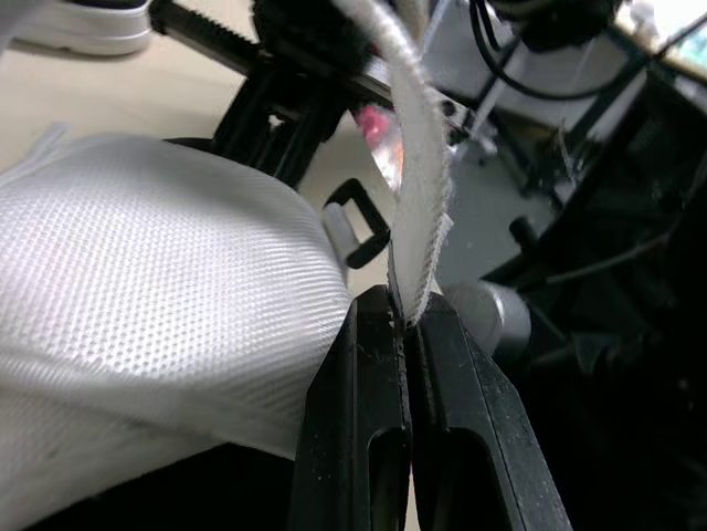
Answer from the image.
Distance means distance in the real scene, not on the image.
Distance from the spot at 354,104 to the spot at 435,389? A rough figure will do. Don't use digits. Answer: one hundred twenty millimetres
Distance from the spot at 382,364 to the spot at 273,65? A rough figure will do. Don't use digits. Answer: one hundred fifteen millimetres
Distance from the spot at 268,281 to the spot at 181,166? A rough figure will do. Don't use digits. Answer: forty-four millimetres
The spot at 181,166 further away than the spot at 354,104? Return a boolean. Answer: false
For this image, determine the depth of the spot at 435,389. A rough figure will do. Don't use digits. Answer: sixty-two millimetres
